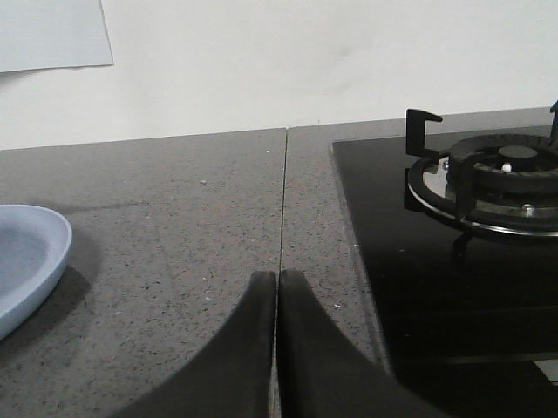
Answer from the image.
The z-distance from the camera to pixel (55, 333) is 0.270 m.
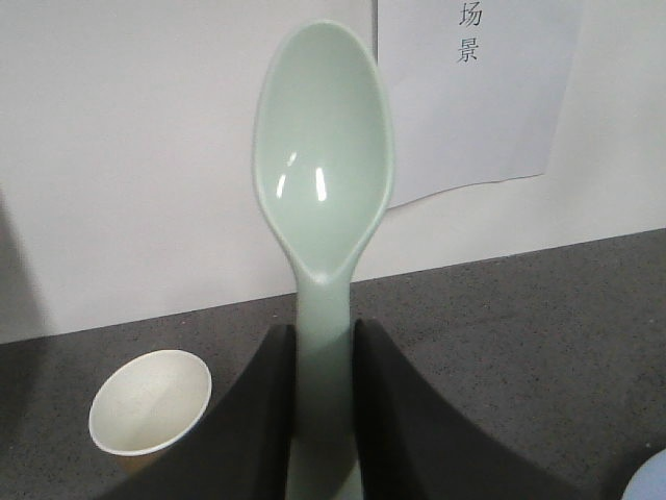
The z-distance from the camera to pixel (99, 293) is 0.614 m.
